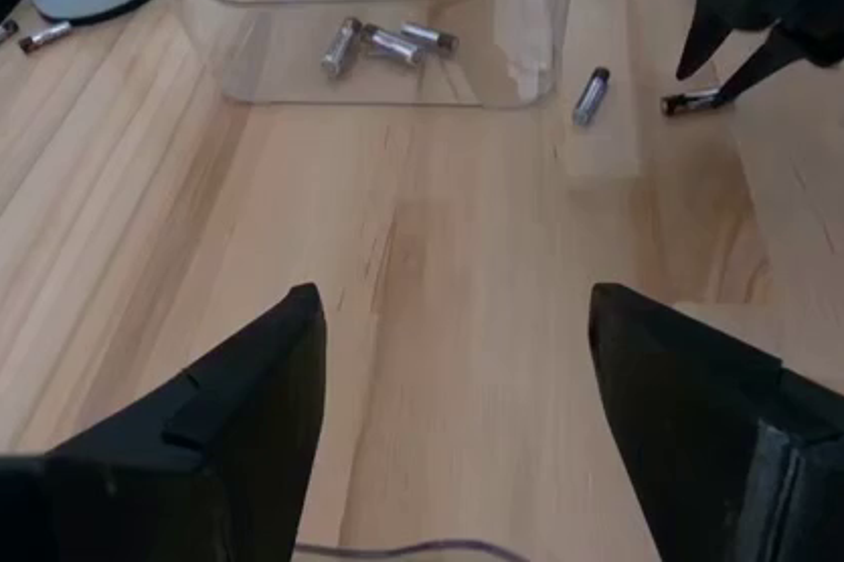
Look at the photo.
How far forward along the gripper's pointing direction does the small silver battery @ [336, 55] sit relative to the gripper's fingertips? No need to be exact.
31 centimetres
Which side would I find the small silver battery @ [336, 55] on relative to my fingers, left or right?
left
